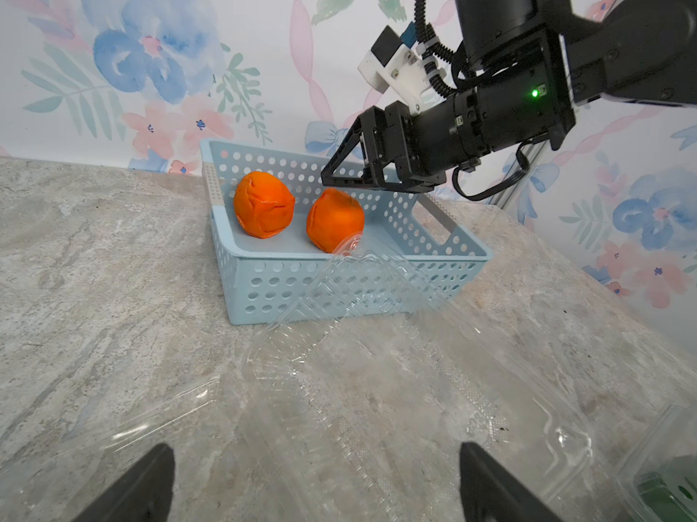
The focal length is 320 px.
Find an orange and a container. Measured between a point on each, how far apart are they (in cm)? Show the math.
Orange: pixel (263, 200), depth ≈ 36.4 cm
Container: pixel (373, 386), depth ≈ 28.8 cm
Gap in the image plane ≈ 20.6 cm
Depth gap = 36.4 - 28.8 = 7.6 cm
Total distance = sqrt(gap in the image plane^2 + depth gap^2) = sqrt(20.6^2 + 7.6^2) = 22.0 cm
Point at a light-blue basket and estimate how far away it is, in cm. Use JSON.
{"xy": [269, 270], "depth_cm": 25.6}
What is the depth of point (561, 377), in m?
0.381
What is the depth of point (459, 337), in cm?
37.6
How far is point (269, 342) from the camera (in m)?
0.289
